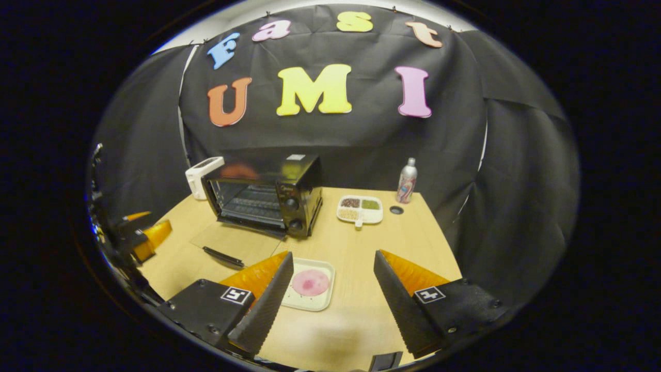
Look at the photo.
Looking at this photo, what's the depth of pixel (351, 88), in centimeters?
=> Maybe 58.2 cm.
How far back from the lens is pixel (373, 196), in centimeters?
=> I'd estimate 66.9 cm.
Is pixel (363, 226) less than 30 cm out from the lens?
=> No
